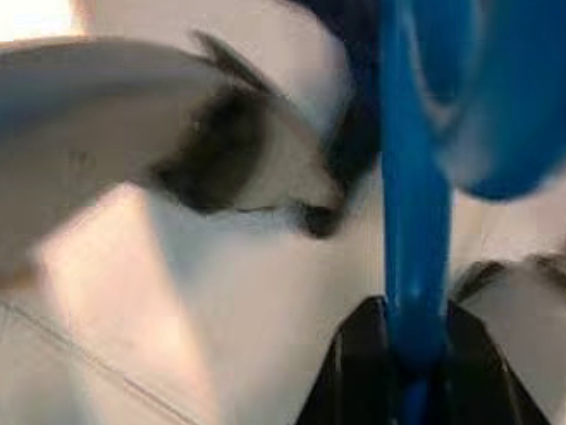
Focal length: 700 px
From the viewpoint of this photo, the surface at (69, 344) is 41.3 in away.
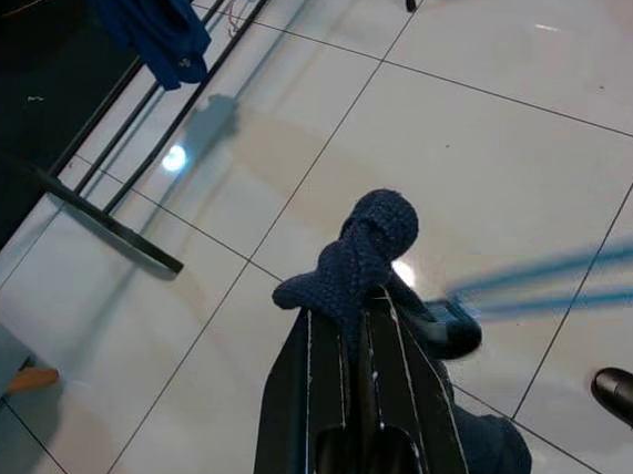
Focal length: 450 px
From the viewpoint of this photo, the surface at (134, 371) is 37.5 in away.
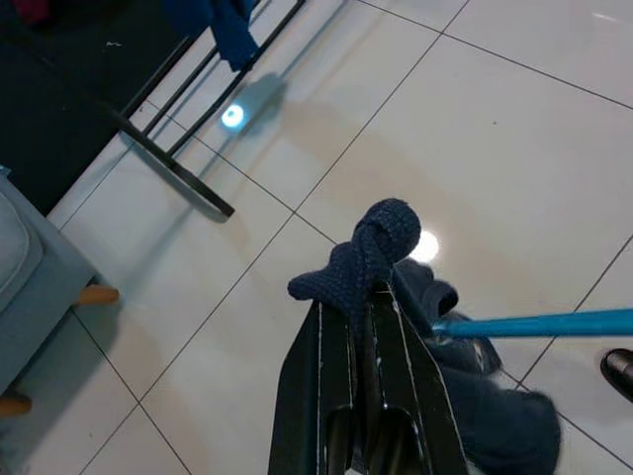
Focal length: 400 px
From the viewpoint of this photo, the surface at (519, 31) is 36.4 in away.
